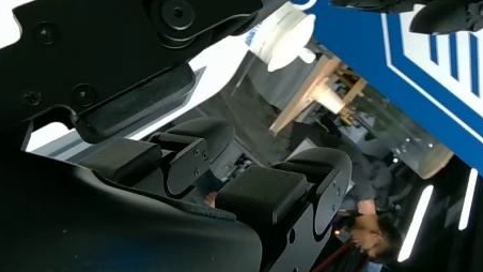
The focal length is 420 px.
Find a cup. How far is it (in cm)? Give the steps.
Pixel: (292, 36)
Edges: (262, 59), (314, 20)
Apparent size = √((314 − 262)² + (59 − 20)²) = 65 px
Actual size ≈ 8.7 cm
Distance from the camera = focal length × actual size ÷ apparent size = 420 × 8.7 ÷ 65 = 56.2 cm
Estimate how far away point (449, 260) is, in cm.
425.9
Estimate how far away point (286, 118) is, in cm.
140.5
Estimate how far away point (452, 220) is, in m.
4.529
